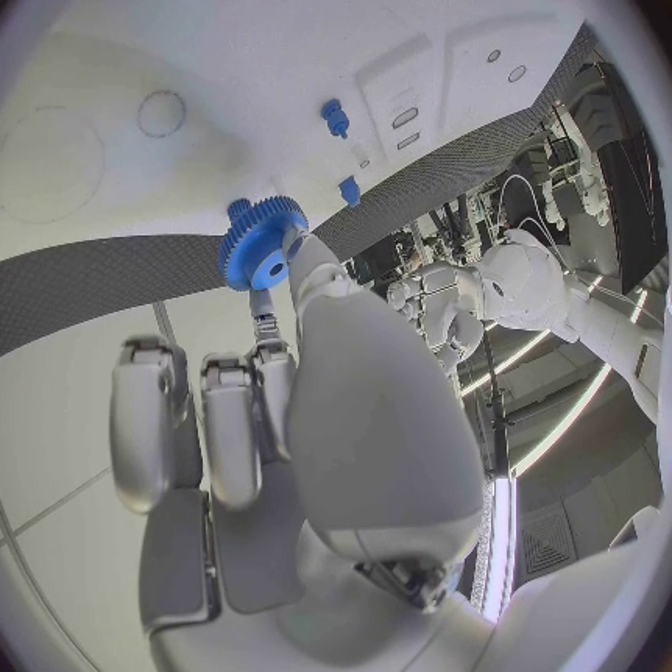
Work out how far the point at (466, 131) is from the point at (219, 228). Report lengths in centimetres. Number only.
30.6
Work out how far the point at (214, 169) is from the point at (385, 141). Report lengths in centimetres. Number only.
15.2
Work out how far the point at (195, 155) is from the point at (471, 170). Report lengths in centimetres. Number only.
49.2
What distance is the point at (427, 162) from the camera at? Report lengths in centimetres. Number only.
25.8
Depth comparison between the point at (219, 228) and the point at (471, 170): which is farther?
point at (471, 170)
Please compare the point at (195, 155) and the point at (385, 141) and say which is nearer to the camera.
point at (195, 155)
I'd like to know which is nearer the camera: the point at (214, 169) or the point at (466, 131).
point at (214, 169)
